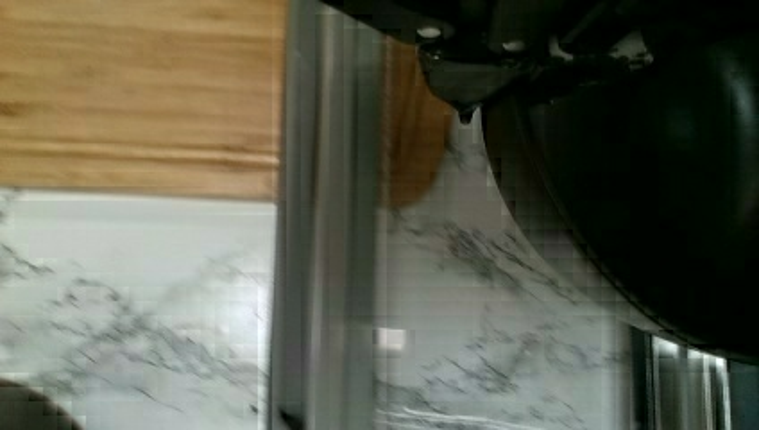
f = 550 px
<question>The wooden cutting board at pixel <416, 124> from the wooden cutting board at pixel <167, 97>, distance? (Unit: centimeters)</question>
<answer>12.5 centimetres</answer>
